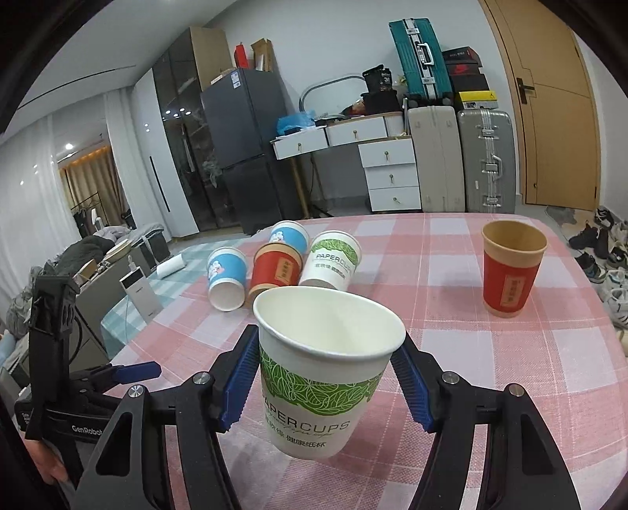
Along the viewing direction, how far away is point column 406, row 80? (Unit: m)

1.20

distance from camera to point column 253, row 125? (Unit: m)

1.67

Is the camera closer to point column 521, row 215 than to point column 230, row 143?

yes

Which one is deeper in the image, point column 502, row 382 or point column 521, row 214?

point column 521, row 214

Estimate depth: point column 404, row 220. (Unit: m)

0.48

